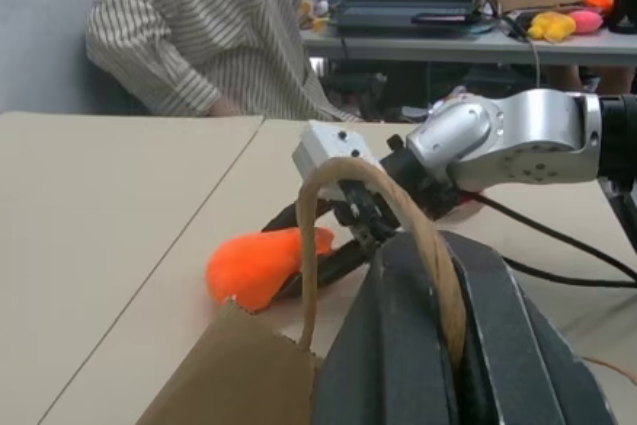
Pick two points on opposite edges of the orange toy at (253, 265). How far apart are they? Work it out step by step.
Real size ≈ 5.6 cm
Edge pixels: (249, 235), (259, 308)
Size in the image = √((259 - 249)² + (308 - 235)²) = 74 px
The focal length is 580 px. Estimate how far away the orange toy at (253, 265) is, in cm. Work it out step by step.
Distance from the camera = focal length · real size / size in the image = 580 · 5.6 / 74 = 43.9 cm
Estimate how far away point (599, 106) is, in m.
0.377
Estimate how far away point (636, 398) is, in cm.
36.0
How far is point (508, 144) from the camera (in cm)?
38.0
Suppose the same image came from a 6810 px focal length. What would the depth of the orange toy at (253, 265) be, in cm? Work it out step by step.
Distance from the camera = focal length · real size / size in the image = 6810 · 5.6 / 74 = 515.4 cm
